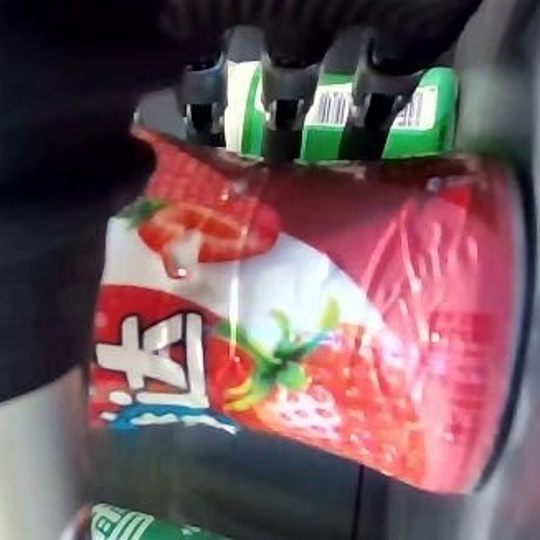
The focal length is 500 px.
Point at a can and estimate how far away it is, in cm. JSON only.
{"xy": [332, 307], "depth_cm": 8.6}
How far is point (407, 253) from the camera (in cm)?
8.2
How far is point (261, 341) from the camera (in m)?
0.093
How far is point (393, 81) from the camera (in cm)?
10.5
